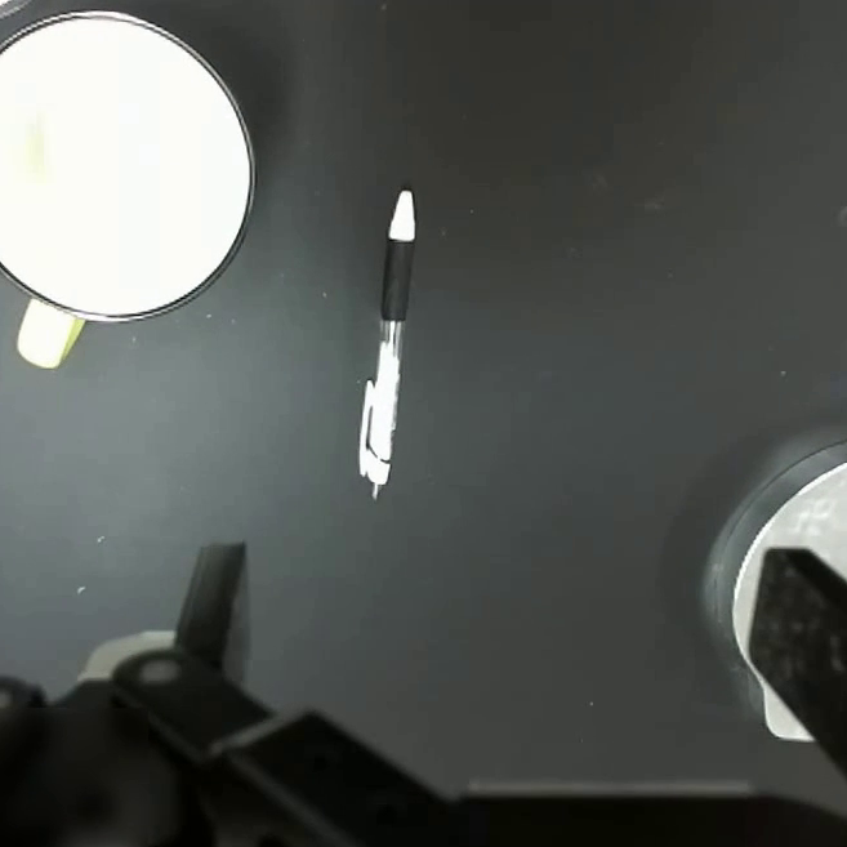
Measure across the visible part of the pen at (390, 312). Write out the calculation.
True size ≈ 13.4 cm
Opposite edges: (371, 482), (404, 190)
Size in the image = √((404 - 371)² + (482 - 190)²) = 294 px
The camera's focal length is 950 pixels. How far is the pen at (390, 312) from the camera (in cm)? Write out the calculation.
Distance from the camera = focal length × true size / size in the image = 950 × 13.4 / 294 = 43.3 cm
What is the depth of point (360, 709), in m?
0.502
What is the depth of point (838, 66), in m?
0.401
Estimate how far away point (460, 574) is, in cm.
47.5
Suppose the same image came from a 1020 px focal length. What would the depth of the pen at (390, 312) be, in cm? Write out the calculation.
Distance from the camera = focal length × true size / size in the image = 1020 × 13.4 / 294 = 46.5 cm
